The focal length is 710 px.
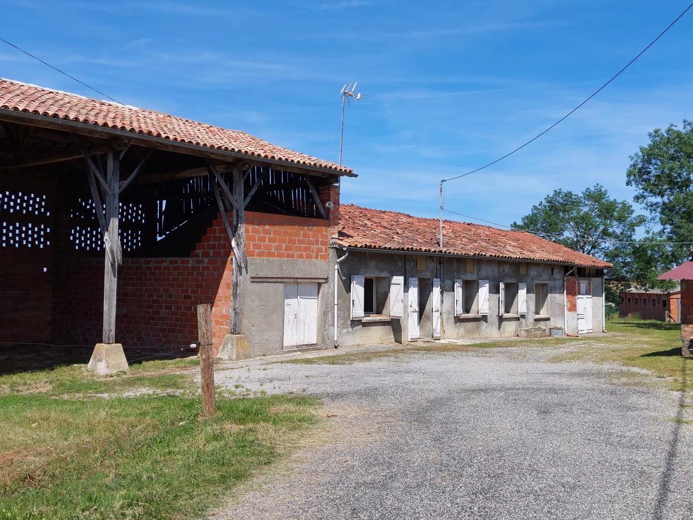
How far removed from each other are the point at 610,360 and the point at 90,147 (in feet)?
39.0

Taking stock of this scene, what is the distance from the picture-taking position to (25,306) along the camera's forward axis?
17.4 metres

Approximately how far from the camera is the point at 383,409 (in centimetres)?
898

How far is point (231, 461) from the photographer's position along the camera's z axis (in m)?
6.21

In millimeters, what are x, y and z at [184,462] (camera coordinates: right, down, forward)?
(-1401, 1742, 6090)

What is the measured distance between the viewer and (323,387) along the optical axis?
1081 cm

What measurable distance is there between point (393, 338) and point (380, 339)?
611mm

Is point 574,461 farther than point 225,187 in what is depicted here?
No

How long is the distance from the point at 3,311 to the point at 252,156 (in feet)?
25.5

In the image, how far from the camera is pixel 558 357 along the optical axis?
16934mm

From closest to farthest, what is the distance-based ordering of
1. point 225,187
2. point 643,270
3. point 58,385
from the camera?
point 58,385 → point 225,187 → point 643,270

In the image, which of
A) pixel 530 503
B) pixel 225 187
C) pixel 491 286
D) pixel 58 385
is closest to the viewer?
pixel 530 503

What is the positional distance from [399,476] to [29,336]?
14.5 meters

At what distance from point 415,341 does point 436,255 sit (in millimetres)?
2537

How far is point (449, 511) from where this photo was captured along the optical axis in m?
4.97

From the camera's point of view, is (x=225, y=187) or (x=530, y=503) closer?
(x=530, y=503)

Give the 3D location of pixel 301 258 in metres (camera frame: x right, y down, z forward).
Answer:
(-1.03, -0.05, 16.30)

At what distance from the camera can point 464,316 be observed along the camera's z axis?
871 inches

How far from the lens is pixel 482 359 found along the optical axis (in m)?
15.9

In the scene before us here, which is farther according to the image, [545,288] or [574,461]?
[545,288]

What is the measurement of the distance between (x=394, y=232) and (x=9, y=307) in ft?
34.5

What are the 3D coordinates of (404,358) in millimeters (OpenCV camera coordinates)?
(1267, 2169, 15847)

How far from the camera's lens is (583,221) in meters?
49.8
